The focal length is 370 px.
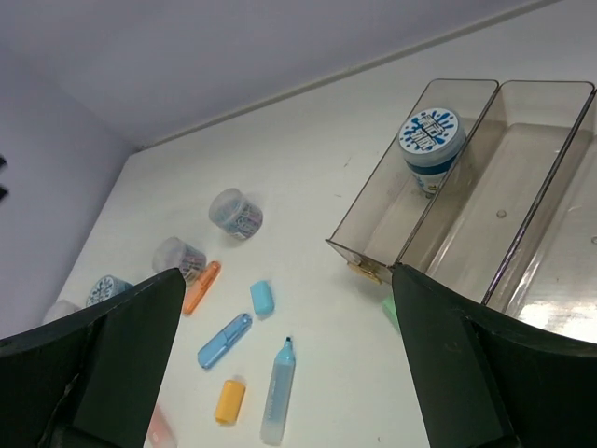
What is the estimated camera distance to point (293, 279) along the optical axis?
1.496ft

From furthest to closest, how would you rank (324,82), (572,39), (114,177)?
(114,177), (324,82), (572,39)

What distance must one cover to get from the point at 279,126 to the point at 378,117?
0.193 meters

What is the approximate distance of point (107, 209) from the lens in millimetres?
851

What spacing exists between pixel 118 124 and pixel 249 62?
17.07 inches

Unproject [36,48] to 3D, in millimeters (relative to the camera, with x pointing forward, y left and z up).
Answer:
(747, 540, 366)

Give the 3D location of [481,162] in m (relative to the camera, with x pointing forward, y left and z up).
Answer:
(0.382, -0.189, 0.067)

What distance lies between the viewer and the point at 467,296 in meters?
0.337

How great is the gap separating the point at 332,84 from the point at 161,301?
0.575 metres

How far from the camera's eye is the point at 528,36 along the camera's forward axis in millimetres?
451

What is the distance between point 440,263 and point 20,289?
0.799 m

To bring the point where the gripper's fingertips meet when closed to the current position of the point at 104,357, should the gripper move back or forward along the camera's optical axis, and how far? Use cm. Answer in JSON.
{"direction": "back", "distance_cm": 6.0}

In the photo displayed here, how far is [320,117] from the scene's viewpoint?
59.6 centimetres

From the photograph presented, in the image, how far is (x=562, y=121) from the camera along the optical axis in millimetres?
362

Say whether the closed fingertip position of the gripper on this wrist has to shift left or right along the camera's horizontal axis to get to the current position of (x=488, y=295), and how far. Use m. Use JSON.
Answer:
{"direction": "right", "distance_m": 0.144}

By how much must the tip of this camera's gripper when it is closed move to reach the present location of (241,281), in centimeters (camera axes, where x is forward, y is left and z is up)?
(35.3, 7.5, -5.5)

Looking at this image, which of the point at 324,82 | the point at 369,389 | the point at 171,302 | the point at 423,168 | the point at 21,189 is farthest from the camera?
the point at 21,189

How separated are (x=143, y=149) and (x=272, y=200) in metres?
0.587

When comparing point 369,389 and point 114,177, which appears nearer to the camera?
point 369,389

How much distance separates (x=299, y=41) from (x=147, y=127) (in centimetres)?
47.6

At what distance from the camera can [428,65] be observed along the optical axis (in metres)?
0.521

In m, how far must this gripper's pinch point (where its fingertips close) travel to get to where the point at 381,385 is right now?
0.241

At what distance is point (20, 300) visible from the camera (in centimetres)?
73.1

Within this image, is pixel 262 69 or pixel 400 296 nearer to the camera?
pixel 400 296

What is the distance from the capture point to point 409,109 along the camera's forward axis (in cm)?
49.8

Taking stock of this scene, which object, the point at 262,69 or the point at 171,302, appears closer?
the point at 171,302

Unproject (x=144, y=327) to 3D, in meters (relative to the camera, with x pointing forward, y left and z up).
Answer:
(0.111, 0.047, -0.030)
